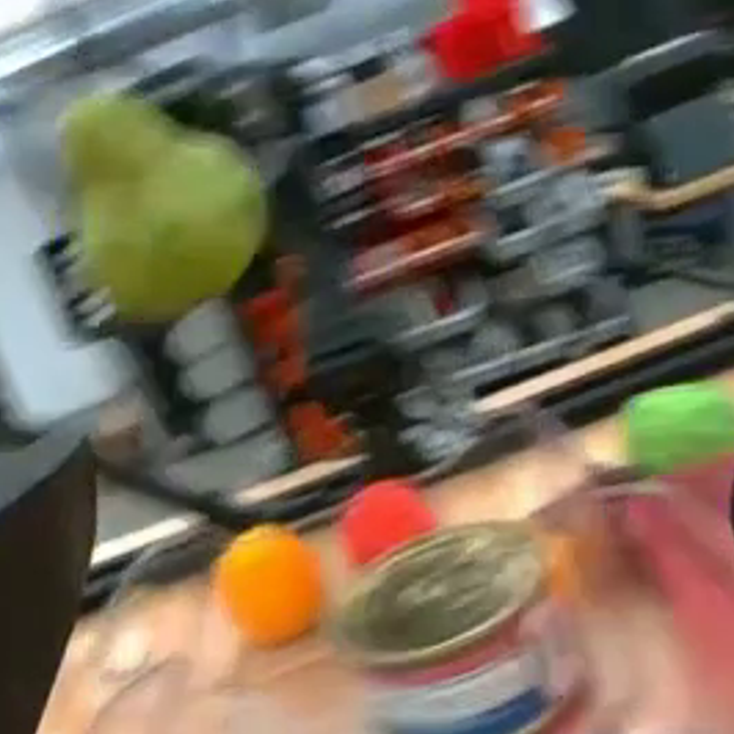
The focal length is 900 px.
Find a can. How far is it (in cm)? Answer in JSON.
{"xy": [451, 627], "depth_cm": 29.9}
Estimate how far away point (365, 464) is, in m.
0.79
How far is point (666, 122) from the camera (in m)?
2.21
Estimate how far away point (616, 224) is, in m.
2.64
